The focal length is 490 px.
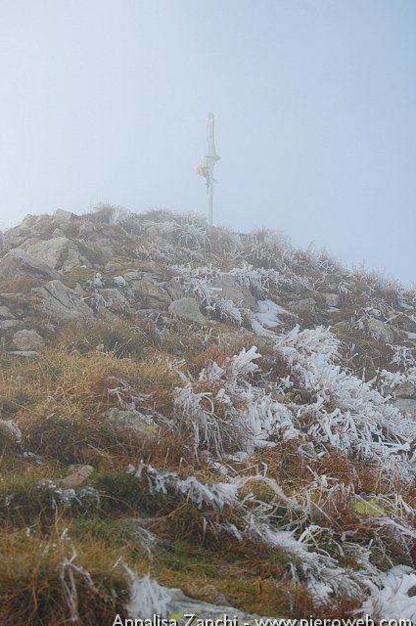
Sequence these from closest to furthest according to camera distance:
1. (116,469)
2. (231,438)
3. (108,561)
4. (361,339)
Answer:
(108,561)
(116,469)
(231,438)
(361,339)

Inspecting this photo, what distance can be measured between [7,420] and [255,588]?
2781 millimetres

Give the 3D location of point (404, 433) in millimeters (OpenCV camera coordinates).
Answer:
(2639, 1621, 6588)

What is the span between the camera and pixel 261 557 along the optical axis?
131 inches

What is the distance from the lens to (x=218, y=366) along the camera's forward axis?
652 centimetres

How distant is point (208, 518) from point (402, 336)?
9552 millimetres

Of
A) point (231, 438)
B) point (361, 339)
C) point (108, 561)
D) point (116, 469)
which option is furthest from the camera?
point (361, 339)

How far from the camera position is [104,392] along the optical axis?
16.4ft

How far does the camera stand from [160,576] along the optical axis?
2.74 metres

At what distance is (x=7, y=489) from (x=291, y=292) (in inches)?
430

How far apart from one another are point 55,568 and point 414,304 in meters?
15.1

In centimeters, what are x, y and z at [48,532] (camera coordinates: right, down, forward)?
(-100, 137, 306)

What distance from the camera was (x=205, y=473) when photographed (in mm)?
4134

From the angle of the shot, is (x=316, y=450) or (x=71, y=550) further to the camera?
(x=316, y=450)

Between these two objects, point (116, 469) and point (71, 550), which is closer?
point (71, 550)

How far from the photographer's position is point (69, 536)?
284cm

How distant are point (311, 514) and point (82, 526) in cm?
175

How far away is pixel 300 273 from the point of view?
50.3 ft

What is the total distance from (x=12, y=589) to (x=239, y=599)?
1.23m

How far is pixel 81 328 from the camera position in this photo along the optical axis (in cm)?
736

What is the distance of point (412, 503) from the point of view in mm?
4389

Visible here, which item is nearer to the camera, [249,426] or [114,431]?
[114,431]

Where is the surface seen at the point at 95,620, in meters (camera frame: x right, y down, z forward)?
(-0.48, 1.32, 2.10)
